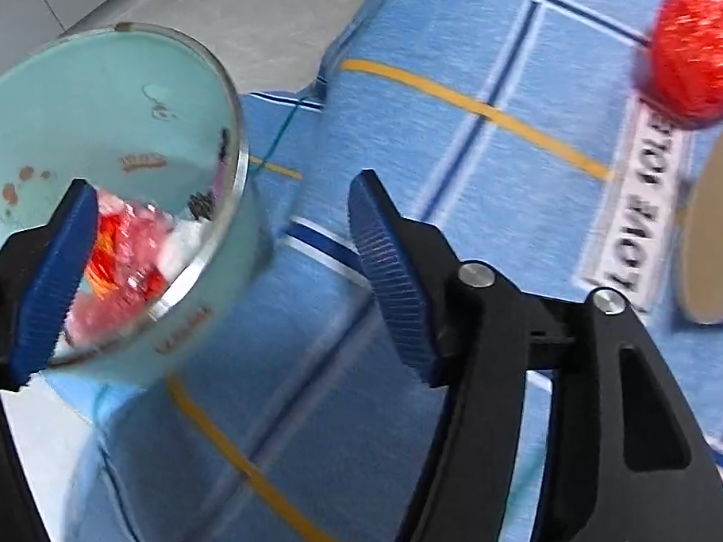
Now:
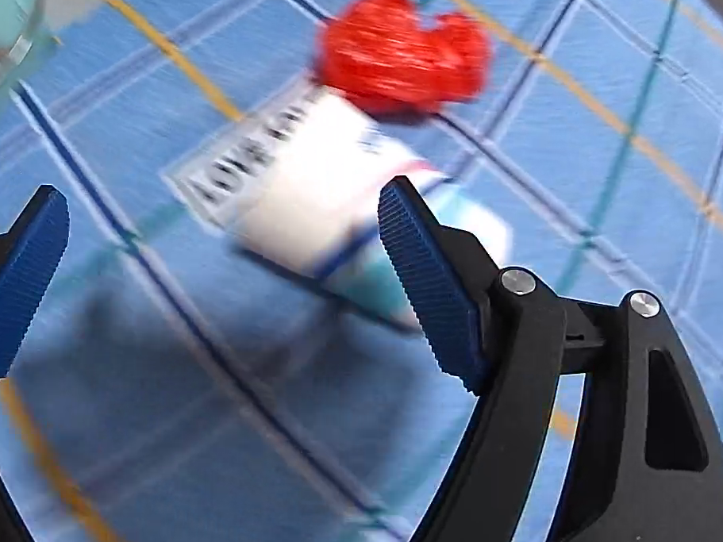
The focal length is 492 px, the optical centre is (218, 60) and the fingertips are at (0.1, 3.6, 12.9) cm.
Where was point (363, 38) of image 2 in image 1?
[708, 37]
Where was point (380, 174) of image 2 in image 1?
out of view
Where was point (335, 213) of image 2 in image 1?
out of view
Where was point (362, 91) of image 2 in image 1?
[716, 97]
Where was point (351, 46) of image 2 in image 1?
[702, 49]
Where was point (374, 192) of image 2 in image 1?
out of view
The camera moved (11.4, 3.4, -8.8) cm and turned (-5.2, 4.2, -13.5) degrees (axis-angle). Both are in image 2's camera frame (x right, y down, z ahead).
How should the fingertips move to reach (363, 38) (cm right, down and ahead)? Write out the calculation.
Same point in image 1: (708, 37)
Lens distortion: too large to triangulate
Estimated depth ≈ 22.1 cm
Right of the camera ≈ 6.7 cm
Down from the camera ≈ -1.0 cm
From the fingertips = (right, down, depth) − fingertips = (6.7, -1.0, 22.1) − (0.1, 3.6, 12.9) = (6.6, -4.6, 9.2) cm
Is that point where the fingertips would close? no
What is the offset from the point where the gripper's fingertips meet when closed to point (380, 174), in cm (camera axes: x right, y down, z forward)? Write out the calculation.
Same point in image 1: out of view, so can't triangulate
Estimated depth ≈ 15.1 cm
Right of the camera ≈ 5.3 cm
Down from the camera ≈ 3.7 cm
From the fingertips = (right, down, depth) − fingertips = (5.3, 3.7, 15.1) − (0.1, 3.6, 12.9) = (5.2, 0.1, 2.2) cm
Is that point where the fingertips would close? no
